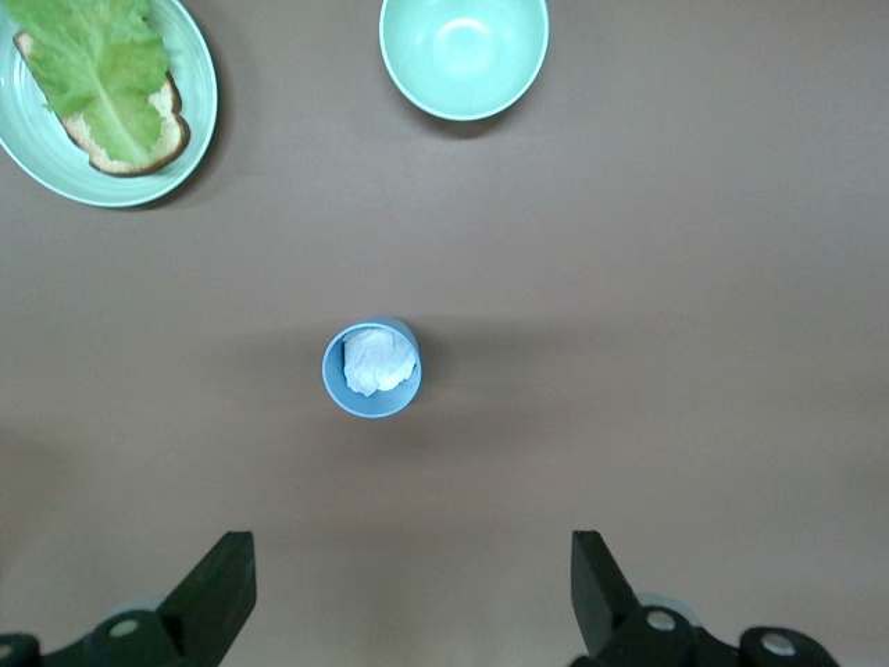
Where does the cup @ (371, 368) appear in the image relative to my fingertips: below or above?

Above.

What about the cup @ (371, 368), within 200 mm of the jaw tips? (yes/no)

No.

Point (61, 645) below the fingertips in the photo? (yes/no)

Yes.

